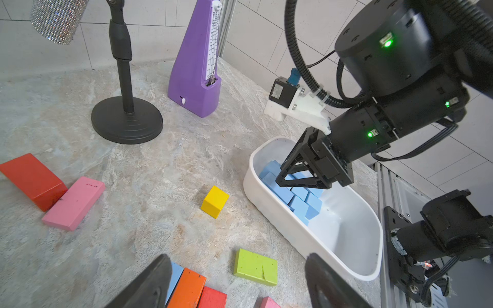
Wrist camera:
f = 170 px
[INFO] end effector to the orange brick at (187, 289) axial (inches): 2
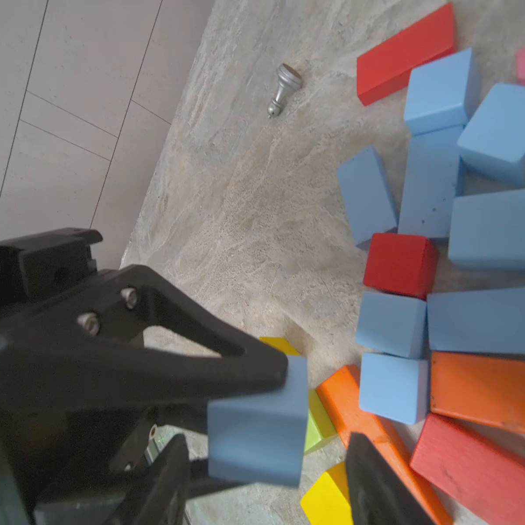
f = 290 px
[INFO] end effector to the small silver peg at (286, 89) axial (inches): 10
